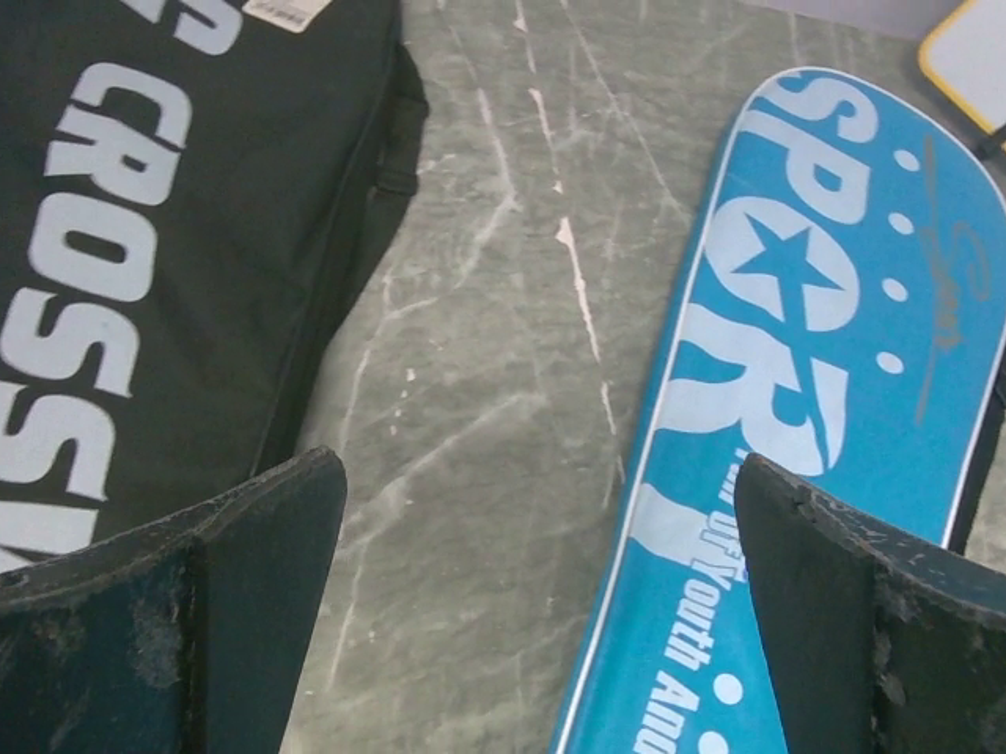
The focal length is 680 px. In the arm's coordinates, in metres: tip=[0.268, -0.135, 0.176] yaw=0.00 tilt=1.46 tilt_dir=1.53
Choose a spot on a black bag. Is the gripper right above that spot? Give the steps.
Black bag: pixel (162, 145)
Where the gripper would land: (413, 618)
Offset right in the picture ≈ -0.148 m
Offset up in the picture ≈ 0.196 m
Picture right, in the arm's axes = (cos(yaw), sin(yaw)) = (cos(0.00), sin(0.00)) = (1.000, 0.000)
Picture up, in the arm's axes = (-sin(yaw), cos(yaw)) = (0.000, 1.000)
Move = offset right × picture right + offset up × picture up = -0.148 × (1.000, 0.000) + 0.196 × (0.000, 1.000) = (-0.148, 0.196) m
Target = tip + move = (0.268, -0.135) + (-0.148, 0.196) = (0.120, 0.061) m
Length of the move = √((-0.148)² + 0.196²) = 0.246 m
Lined up (within 0.02 m)? 0.246 ≥ 0.02, so no
